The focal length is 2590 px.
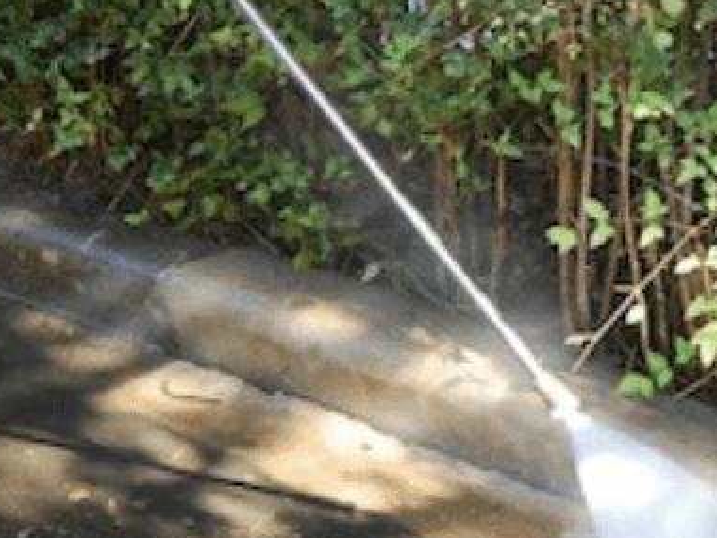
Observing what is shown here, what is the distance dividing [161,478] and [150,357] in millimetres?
479

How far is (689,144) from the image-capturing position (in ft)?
13.2

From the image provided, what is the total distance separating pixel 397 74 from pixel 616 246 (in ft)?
1.51

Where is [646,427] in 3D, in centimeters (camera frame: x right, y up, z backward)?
(46, -26, -417)

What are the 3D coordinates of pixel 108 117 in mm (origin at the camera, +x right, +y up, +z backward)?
(-472, 286, -4945)

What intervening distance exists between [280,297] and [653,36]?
0.97 metres

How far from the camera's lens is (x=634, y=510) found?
4.05 metres

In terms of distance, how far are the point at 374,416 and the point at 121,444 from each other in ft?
1.42

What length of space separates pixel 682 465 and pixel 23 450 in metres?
1.12

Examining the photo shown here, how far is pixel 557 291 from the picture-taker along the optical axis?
449cm

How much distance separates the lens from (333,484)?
4298mm

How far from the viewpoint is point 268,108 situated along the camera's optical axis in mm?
4764

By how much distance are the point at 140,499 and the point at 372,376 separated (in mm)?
474

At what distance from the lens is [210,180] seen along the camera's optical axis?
15.7 feet

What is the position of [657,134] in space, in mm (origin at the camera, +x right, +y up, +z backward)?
(467, 209, -4037)

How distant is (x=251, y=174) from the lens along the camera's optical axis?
4714mm

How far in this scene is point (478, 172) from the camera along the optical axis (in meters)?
4.52

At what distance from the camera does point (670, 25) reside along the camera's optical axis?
401 cm
